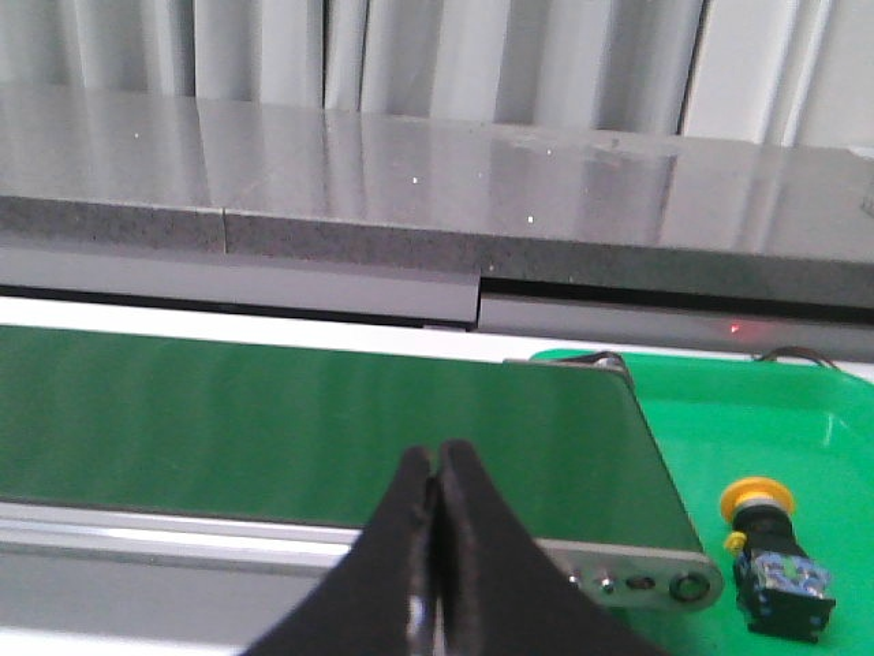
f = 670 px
What forward advance puts the fingertips level with the green tray at (729,420)?
(1) 33.4 cm (2) 17.3 cm
Answer:
(1)
